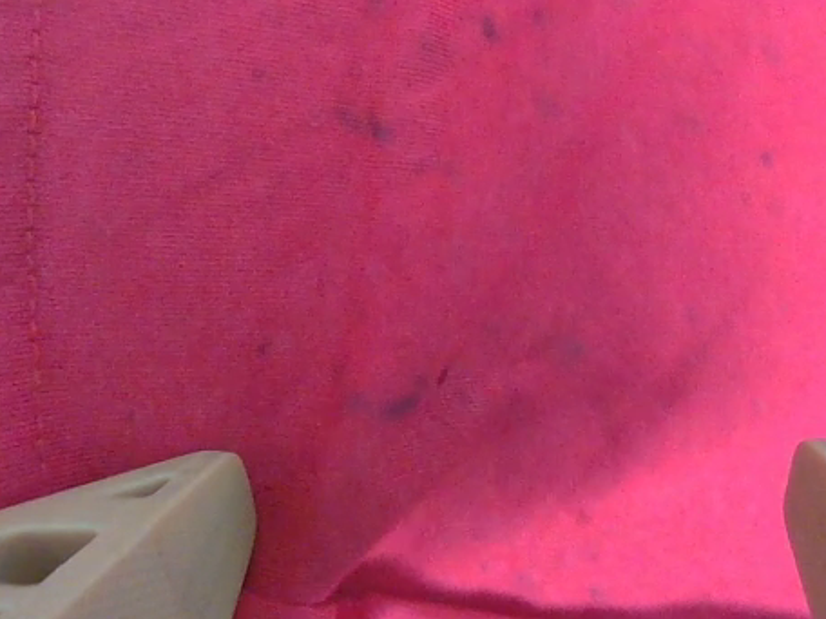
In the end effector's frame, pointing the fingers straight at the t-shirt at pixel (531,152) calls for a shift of 0.1 in right and 1.4 in up.
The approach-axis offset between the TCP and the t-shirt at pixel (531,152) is 1.1 in.
